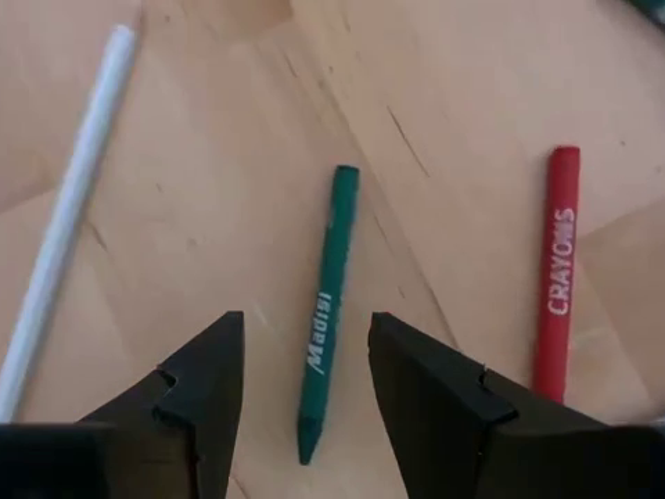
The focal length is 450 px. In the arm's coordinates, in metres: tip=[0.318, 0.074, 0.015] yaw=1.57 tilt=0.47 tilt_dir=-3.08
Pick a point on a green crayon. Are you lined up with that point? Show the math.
Green crayon: at (324, 326)
Going straight down, the gripper lands at: (307, 322)
Gap right in the picture ≈ 0.005 m
Gap up in the picture ≈ -0.001 m
Picture right, in the arm's axes = (cos(yaw), sin(yaw)) = (cos(1.57), sin(1.57)) = (0.001, 1.000)
Picture up, in the arm's axes = (-sin(yaw), cos(yaw)) = (-1.000, 0.001)
Move = gap right · picture right + gap up · picture up = 0.005 · (0.001, 1.000) + (-0.001) · (-1.000, 0.001) = (0.001, 0.005) m
Goal = tip + move = (0.318, 0.074) + (0.001, 0.005) = (0.319, 0.079) m
Length of the move = √(0.001² + 0.005²) = 0.005 m
Lined up (within 0.02 m)? 0.005 < 0.02, so yes
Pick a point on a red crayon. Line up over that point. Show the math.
Red crayon: at (556, 265)
Going straight down, the gripper lands at: (307, 322)
Gap right in the picture ≈ 0.075 m
Gap up in the picture ≈ 0.017 m
Picture right, in the arm's axes = (cos(yaw), sin(yaw)) = (cos(1.57), sin(1.57)) = (0.001, 1.000)
Picture up, in the arm's axes = (-sin(yaw), cos(yaw)) = (-1.000, 0.001)
Move = gap right · picture right + gap up · picture up = 0.075 · (0.001, 1.000) + 0.017 · (-1.000, 0.001) = (-0.017, 0.075) m
Goal = tip + move = (0.318, 0.074) + (-0.017, 0.075) = (0.301, 0.149) m
Length of the move = √((-0.017)² + 0.075²) = 0.077 m
Lined up before the move (within 0.02 m)? 0.077 ≥ 0.02, so no
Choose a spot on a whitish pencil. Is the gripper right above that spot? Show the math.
Whitish pencil: at (58, 222)
Going straight down, the gripper lands at: (307, 322)
Gap right in the picture ≈ -0.076 m
Gap up in the picture ≈ 0.030 m
Picture right, in the arm's axes = (cos(yaw), sin(yaw)) = (cos(1.57), sin(1.57)) = (0.001, 1.000)
Picture up, in the arm's axes = (-sin(yaw), cos(yaw)) = (-1.000, 0.001)
Move = gap right · picture right + gap up · picture up = -0.076 · (0.001, 1.000) + 0.030 · (-1.000, 0.001) = (-0.030, -0.076) m
Goal = tip + move = (0.318, 0.074) + (-0.030, -0.076) = (0.288, -0.002) m
Length of the move = √((-0.030)² + (-0.076)²) = 0.082 m
Lined up (within 0.02 m)? 0.082 ≥ 0.02, so no
